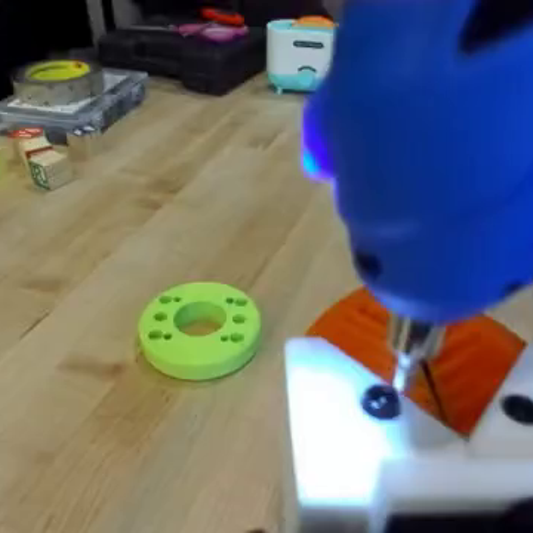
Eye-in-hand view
I'm about to grab the round green disc. How wide is it? (in centimeters)
around 8.6 cm

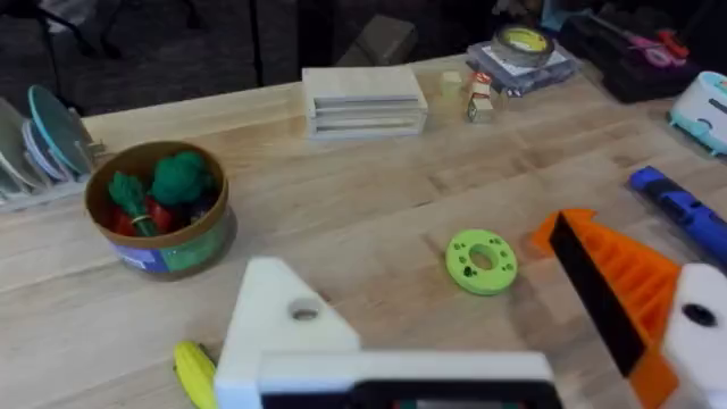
I'm about to grab the green disc. How wide is it? (in centimeters)
around 8.6 cm

